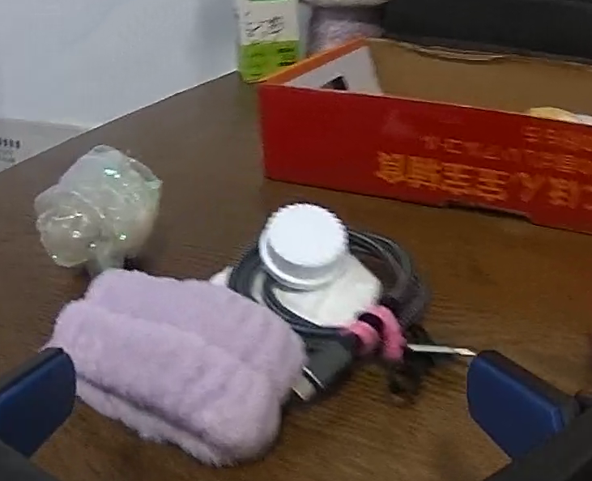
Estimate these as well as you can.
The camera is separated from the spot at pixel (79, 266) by 31.3 centimeters.
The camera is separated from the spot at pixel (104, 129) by 56.6 centimeters.
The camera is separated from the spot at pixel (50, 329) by 27.2 centimeters.
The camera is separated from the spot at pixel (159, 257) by 33.9 centimeters.
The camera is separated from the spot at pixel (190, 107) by 62.4 centimeters.
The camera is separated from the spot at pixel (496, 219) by 37.2 centimeters.
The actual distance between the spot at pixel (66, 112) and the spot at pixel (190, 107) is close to 61.7 centimeters.
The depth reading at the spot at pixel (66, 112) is 112.3 centimeters.
